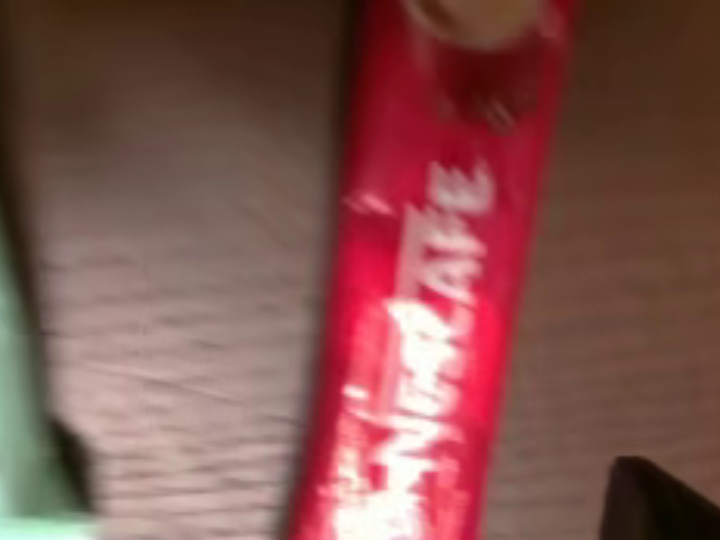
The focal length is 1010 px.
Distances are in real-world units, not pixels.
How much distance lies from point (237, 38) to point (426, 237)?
4.0 centimetres

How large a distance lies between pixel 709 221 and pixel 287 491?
79 millimetres

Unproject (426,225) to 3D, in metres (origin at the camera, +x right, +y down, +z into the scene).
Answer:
(0.009, -0.007, 0.147)

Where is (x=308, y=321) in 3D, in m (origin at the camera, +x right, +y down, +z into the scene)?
(-0.008, 0.008, 0.160)

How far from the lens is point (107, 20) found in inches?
5.54

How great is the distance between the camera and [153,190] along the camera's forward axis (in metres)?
0.150

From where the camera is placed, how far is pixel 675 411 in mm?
173

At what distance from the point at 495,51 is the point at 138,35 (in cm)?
5.1

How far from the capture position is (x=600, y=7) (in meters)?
0.150

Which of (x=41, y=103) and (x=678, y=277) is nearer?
(x=41, y=103)

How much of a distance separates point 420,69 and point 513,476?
2.81 inches

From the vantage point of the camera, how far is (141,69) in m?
0.144

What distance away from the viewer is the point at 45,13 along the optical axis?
139mm

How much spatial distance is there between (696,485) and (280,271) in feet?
0.258

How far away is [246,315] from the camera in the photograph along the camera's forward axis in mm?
158

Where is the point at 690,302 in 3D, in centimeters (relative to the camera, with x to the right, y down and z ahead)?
(5.1, 0.5, 16.7)

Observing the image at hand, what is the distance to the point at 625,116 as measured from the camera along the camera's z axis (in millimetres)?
156

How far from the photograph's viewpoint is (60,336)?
15.5 centimetres

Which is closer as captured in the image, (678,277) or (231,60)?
(231,60)
